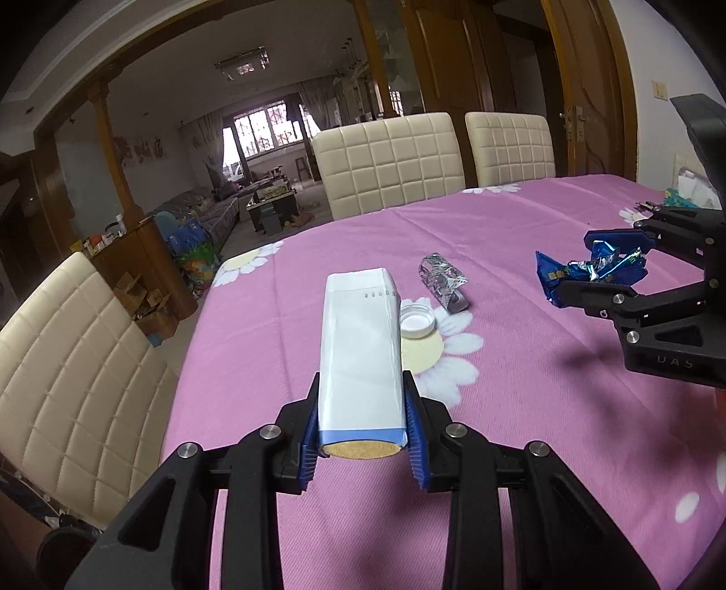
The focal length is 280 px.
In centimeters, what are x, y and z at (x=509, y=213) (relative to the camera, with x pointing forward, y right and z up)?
(44.2, 26.8, 17.7)

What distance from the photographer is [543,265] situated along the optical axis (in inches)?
6.17

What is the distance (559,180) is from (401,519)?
0.86 meters

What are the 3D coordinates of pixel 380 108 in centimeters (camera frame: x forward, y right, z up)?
(161.5, 12.2, 144.0)

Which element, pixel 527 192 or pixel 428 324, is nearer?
pixel 428 324

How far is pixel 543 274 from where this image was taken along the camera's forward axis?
15.9 cm

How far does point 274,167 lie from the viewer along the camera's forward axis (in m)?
4.88

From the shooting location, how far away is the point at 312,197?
4003 mm

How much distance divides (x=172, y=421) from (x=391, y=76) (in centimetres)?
230.9

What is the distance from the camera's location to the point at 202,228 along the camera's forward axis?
221.4 cm

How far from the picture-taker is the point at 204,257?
2215mm

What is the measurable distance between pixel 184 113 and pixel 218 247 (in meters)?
3.13

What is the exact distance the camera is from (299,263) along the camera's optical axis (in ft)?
1.43

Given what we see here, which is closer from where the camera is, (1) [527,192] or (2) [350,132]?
(1) [527,192]

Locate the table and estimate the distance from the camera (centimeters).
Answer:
(522, 430), 15.9 centimeters

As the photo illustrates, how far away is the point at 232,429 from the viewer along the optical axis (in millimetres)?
208

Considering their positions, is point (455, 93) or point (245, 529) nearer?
point (245, 529)

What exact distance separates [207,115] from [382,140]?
5.51 metres
